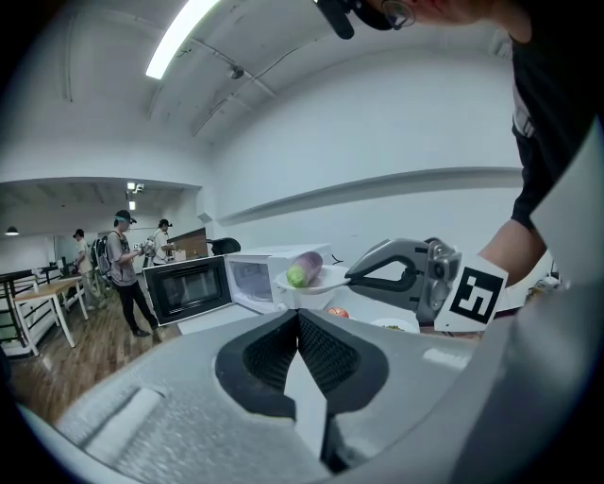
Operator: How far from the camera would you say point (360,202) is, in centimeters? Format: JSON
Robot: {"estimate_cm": 131.2}
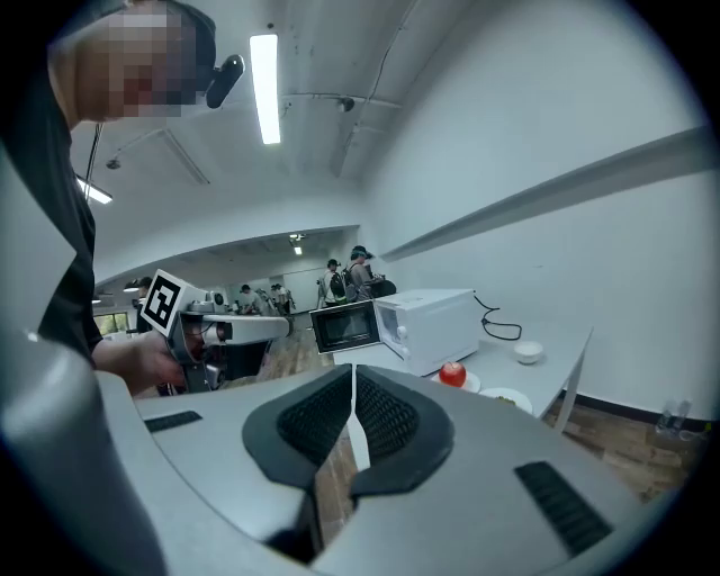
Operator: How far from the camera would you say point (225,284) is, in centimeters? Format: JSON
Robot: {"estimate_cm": 457.8}
